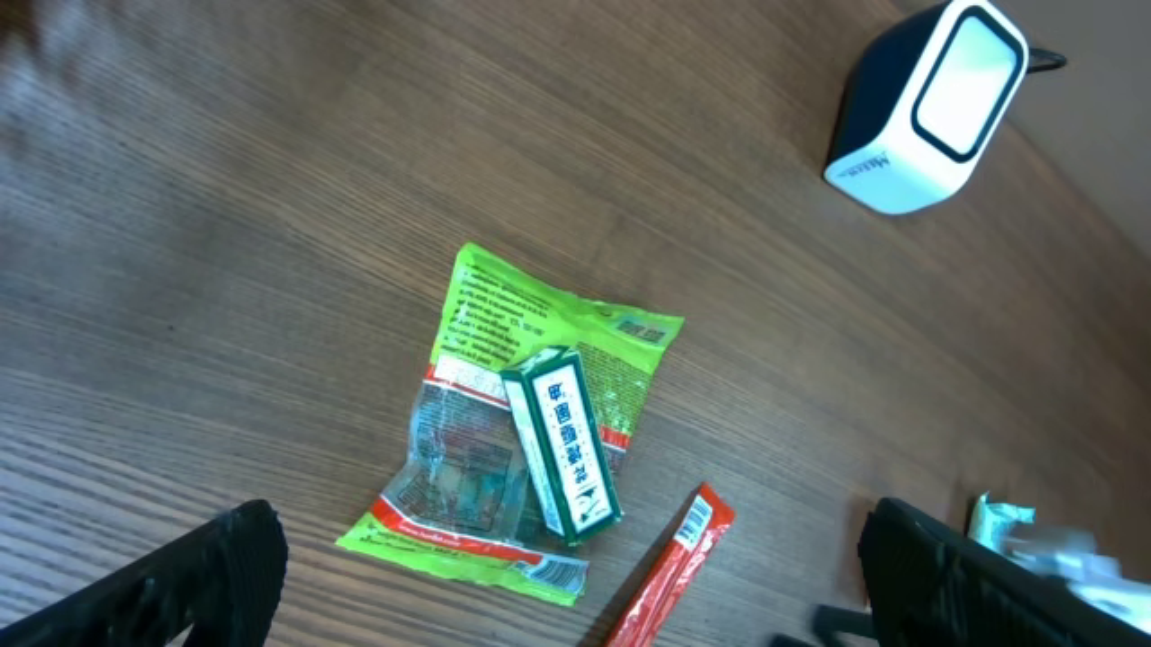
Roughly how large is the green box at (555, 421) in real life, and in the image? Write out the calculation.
Real size: about 9.7 cm
Edge pixels: (537, 355), (588, 536)
Size in pixels = sqrt((588 - 537)^2 + (536 - 355)^2) = 188 px
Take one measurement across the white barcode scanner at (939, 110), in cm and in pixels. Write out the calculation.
Real size: about 10.2 cm
Edge pixels: (856, 65), (987, 136)
Size in pixels = sqrt((987 - 856)^2 + (136 - 65)^2) = 149 px
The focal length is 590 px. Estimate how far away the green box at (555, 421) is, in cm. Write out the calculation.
Depth = focal length * real size / size in pixels = 590 * 9.7 / 188 = 30.4 cm
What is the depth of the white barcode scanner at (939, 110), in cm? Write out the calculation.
Depth = focal length * real size / size in pixels = 590 * 10.2 / 149 = 40.4 cm
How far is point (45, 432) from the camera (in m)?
0.242
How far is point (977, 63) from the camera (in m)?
0.378
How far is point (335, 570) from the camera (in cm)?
28.9
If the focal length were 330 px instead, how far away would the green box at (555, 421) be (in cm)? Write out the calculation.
Depth = focal length * real size / size in pixels = 330 * 9.7 / 188 = 17.0 cm
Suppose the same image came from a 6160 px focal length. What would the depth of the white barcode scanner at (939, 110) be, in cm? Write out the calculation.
Depth = focal length * real size / size in pixels = 6160 * 10.2 / 149 = 421.7 cm
